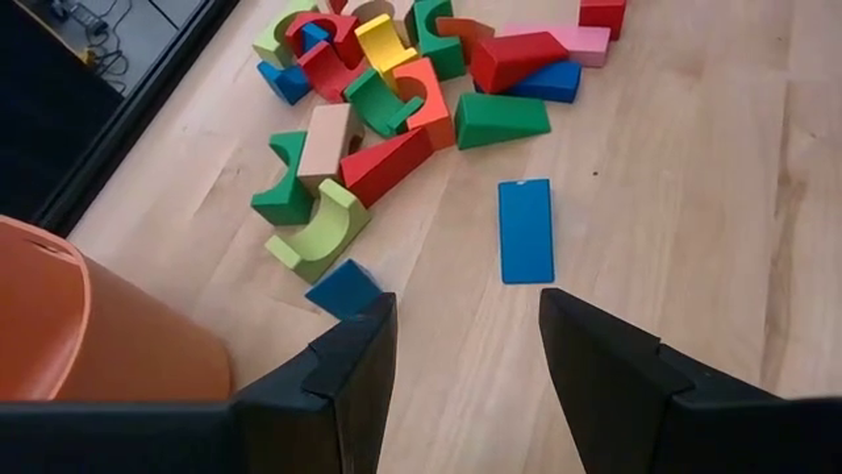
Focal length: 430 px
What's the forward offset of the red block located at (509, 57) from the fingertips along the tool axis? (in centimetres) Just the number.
21.0

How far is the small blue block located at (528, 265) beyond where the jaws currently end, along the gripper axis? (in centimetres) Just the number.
13.1

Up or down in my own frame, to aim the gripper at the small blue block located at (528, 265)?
down

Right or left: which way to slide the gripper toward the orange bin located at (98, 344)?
left

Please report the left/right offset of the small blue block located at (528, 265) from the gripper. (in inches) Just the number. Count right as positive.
1.9

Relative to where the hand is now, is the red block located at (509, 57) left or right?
right

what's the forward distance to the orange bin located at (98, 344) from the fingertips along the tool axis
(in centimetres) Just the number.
4.3

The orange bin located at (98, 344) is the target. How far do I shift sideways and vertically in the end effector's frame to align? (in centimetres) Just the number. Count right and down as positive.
(-13.7, 3.8)

